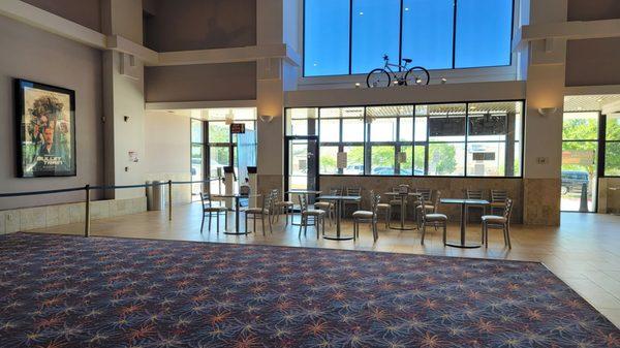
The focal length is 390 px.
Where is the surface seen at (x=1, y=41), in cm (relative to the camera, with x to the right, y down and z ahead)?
(-571, -245, 718)

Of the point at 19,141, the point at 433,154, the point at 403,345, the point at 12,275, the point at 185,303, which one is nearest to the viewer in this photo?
the point at 403,345

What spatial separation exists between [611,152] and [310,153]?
845 cm

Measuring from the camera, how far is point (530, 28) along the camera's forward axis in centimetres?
834

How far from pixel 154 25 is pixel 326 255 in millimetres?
8896

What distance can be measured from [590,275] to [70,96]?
9962mm

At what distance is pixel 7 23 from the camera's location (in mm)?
7309

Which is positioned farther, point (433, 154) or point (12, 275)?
point (433, 154)

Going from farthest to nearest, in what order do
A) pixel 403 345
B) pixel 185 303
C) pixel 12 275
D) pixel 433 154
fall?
pixel 433 154 > pixel 12 275 > pixel 185 303 > pixel 403 345

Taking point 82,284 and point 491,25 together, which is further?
point 491,25

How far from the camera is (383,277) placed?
179 inches

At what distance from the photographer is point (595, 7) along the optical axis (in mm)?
8398

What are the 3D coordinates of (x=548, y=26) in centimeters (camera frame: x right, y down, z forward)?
(508, -315, 827)

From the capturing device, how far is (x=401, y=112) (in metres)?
9.76

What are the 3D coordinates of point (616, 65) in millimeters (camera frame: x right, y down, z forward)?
(6602, -2338, 8352)

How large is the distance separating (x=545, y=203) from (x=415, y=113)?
11.6 feet

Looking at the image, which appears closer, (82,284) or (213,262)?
(82,284)

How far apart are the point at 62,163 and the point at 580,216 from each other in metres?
12.6

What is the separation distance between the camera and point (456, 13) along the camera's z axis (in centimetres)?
1066

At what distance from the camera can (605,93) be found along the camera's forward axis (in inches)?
328

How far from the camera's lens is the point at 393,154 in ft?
32.4

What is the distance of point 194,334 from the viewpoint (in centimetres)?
306

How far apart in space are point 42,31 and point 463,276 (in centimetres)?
908
